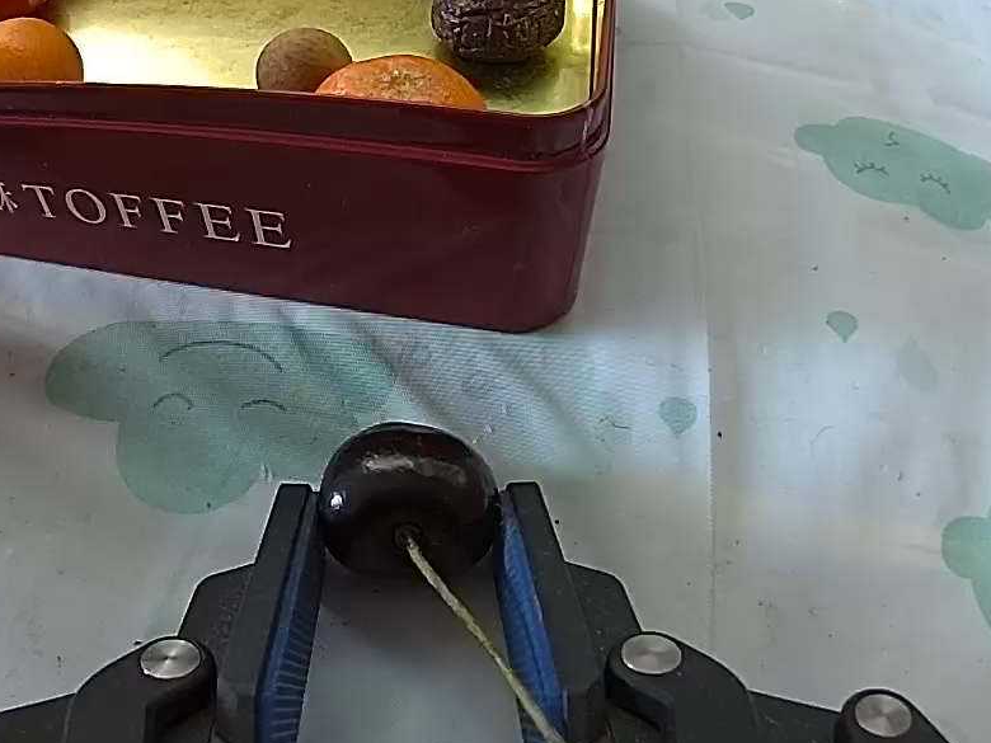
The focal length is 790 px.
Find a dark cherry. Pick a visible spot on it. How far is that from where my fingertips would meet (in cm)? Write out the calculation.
Where the fingertips would meet: pixel (416, 528), depth ≈ 12.9 cm
Dark cherry: pixel (409, 498), depth ≈ 11.1 cm
Forward = object depth - fingertip depth = 11.1 - 12.9 = -1.8 cm
Right of the fingertips ≈ -0.1 cm
Down from the fingertips ≈ -1.0 cm
Distance = √(forward² + right² + down²) = √((-1.8)² + (-0.1)² + (-1.0)²) = 2.1 cm
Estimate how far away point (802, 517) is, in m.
0.13
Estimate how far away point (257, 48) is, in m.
0.23
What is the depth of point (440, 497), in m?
0.11
